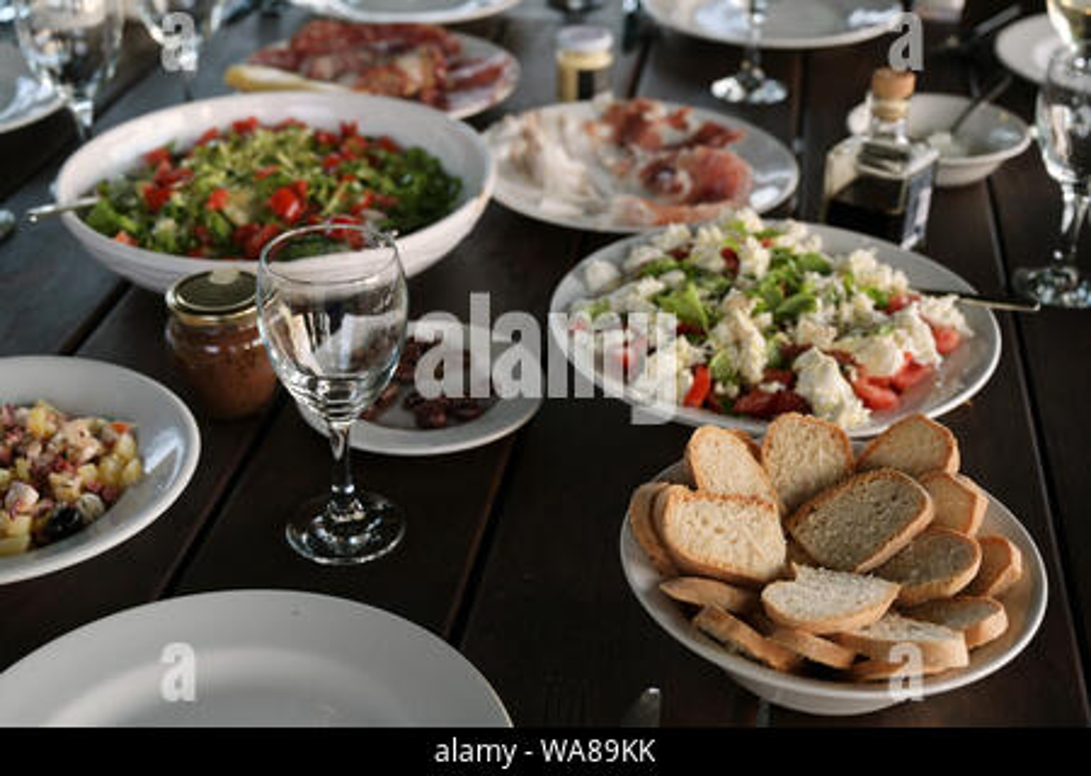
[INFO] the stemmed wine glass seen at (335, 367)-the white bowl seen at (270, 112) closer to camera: The stemmed wine glass.
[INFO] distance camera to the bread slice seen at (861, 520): 95.3 centimeters.
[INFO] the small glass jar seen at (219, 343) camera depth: 110.0 centimeters.
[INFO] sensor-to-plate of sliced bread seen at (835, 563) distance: 94.0 centimeters.
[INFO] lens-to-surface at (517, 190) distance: 139.8 centimeters.
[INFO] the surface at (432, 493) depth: 108.3 centimeters.
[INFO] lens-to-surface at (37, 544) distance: 100.3 centimeters.
